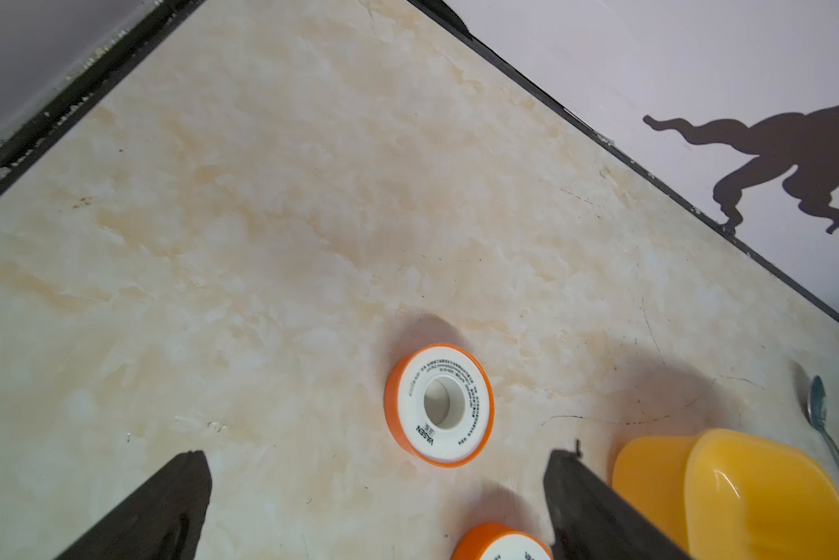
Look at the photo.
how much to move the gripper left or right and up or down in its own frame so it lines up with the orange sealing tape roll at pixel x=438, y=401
5.0 cm to the right / 10.9 cm down.
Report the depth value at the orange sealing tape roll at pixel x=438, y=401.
26.1 cm.
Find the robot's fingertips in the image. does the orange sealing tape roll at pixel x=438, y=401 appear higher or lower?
Higher.
